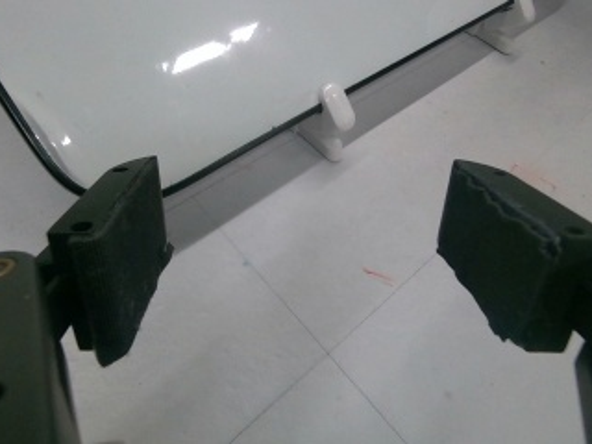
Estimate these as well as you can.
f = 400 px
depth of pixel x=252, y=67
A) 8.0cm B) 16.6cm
B
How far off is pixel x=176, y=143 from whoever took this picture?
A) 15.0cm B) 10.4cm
A
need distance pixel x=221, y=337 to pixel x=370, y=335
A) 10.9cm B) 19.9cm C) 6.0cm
C
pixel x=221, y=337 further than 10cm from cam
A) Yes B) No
A
